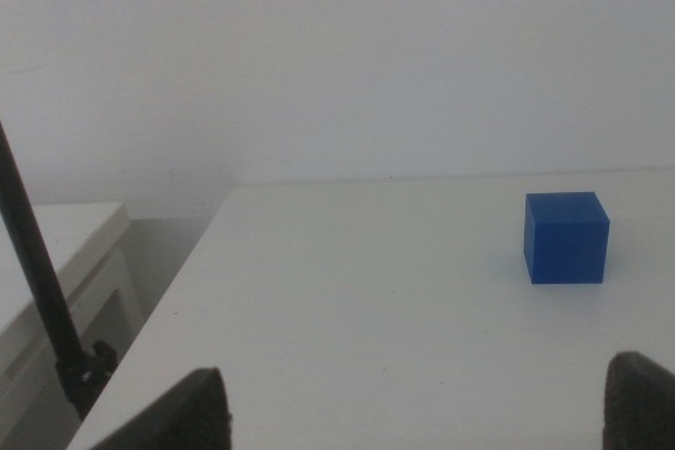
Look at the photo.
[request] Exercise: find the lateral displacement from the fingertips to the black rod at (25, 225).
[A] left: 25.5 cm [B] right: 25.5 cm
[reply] A
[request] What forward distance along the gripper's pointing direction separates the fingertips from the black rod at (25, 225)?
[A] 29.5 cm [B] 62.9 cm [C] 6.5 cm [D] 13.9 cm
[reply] A
